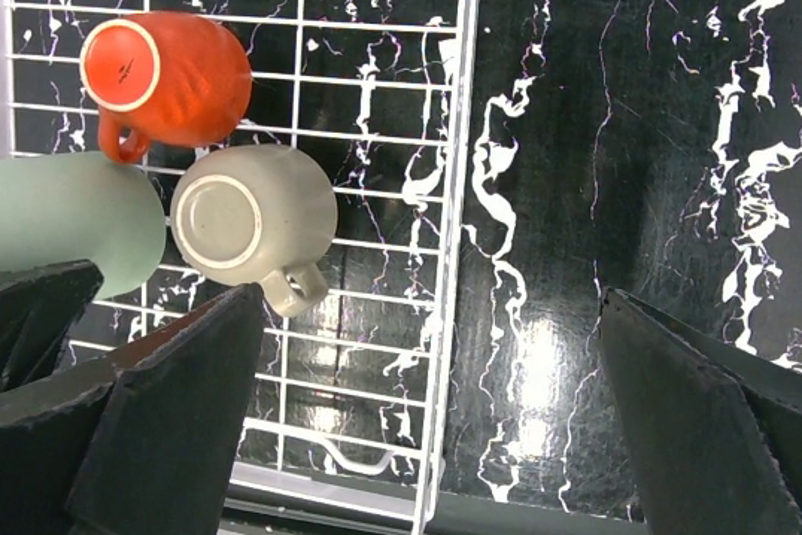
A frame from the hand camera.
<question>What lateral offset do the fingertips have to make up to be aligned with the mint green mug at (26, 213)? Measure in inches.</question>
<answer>Left: 7 in.</answer>
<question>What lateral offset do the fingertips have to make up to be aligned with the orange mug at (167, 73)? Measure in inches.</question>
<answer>Left: 4 in.</answer>
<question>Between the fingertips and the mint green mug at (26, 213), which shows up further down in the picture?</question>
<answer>The fingertips.</answer>
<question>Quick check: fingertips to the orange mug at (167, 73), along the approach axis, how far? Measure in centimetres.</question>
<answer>13 cm.</answer>
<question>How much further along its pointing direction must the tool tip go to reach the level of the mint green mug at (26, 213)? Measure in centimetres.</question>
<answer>8 cm.</answer>
